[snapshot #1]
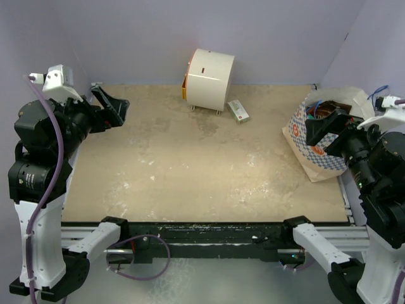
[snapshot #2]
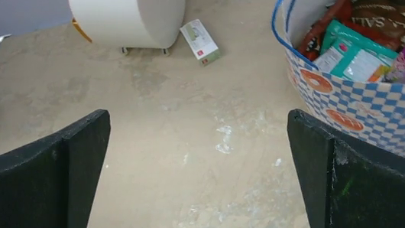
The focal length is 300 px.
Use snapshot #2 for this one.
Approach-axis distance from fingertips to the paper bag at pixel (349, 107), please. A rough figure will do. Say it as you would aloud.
One hundred twenty-three millimetres

